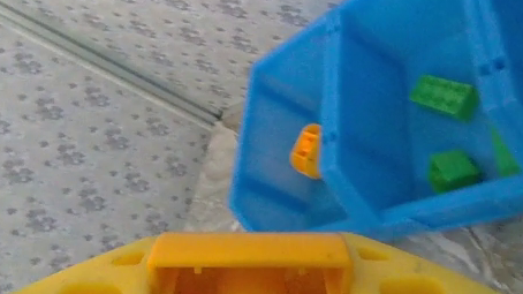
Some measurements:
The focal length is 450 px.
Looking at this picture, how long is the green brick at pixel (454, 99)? 6.3 cm
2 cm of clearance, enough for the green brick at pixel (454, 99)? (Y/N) N
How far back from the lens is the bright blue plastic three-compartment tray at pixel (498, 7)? 33.5 cm
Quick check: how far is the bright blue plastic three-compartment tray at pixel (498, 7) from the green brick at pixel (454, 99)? 11.8 cm
